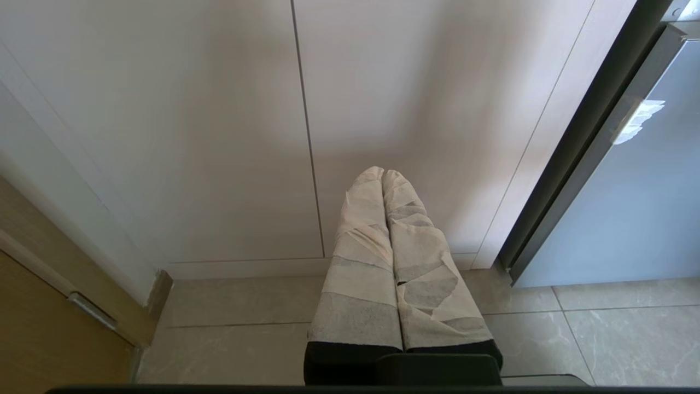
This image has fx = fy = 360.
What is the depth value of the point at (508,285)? 45.0 inches
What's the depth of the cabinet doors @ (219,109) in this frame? 25.9 inches
